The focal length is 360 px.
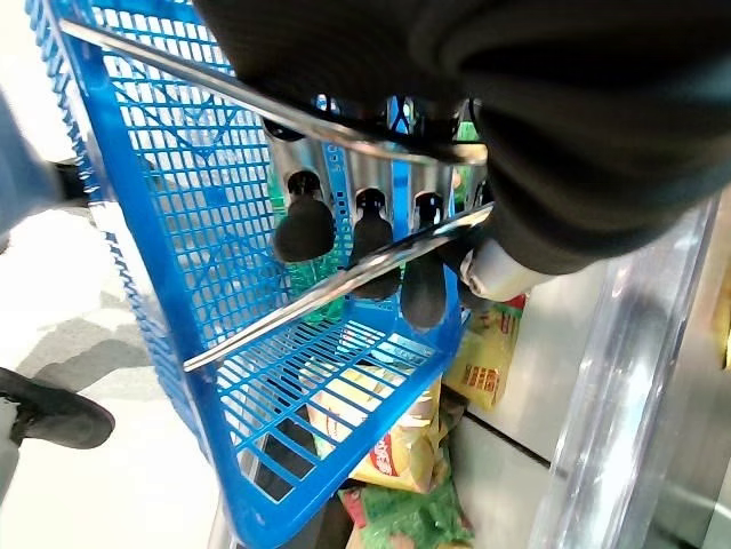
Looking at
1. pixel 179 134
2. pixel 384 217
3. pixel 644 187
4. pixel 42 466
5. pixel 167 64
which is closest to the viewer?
pixel 644 187

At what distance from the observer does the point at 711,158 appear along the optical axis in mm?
49

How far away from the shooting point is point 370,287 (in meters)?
0.129

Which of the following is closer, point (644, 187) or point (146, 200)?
point (644, 187)

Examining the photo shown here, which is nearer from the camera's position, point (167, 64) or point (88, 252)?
point (167, 64)

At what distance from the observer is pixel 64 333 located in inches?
23.96

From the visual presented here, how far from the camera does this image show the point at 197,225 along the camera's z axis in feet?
1.142

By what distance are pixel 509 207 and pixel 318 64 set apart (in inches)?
1.85

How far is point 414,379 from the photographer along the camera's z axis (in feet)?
1.071

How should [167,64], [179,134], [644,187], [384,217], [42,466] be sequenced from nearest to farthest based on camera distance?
[644,187] < [167,64] < [384,217] < [179,134] < [42,466]

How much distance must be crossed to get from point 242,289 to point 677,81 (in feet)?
1.267

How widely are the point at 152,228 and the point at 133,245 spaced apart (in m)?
0.011

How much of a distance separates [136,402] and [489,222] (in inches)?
30.83

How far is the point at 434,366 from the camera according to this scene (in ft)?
1.142

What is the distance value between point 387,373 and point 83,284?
1.872ft

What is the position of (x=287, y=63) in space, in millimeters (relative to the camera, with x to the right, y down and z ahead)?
(-17, -47, 73)

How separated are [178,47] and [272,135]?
0.869 ft

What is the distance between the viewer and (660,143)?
0.156ft

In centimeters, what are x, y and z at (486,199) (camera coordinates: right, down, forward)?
(4.0, -3.4, 12.7)

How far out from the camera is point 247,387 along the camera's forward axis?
34.5cm

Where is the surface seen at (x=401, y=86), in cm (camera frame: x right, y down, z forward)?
(0.6, -4.2, 7.3)

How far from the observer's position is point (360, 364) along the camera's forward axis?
0.407 m

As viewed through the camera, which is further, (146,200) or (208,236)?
(208,236)
